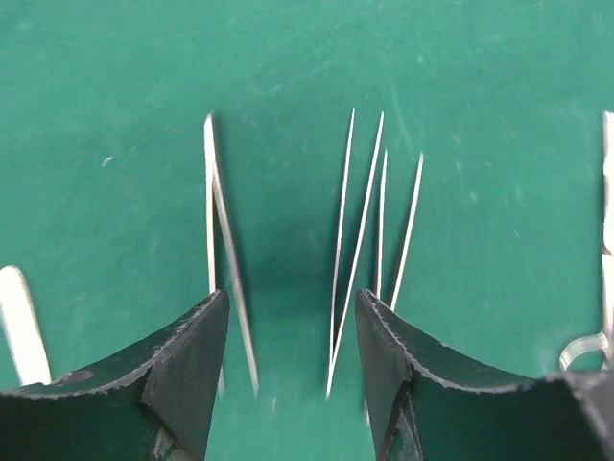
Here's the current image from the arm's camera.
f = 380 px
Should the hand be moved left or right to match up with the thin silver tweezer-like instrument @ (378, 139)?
right

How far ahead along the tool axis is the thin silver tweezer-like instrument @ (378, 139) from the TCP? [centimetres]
5.8

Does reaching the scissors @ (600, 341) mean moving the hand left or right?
right

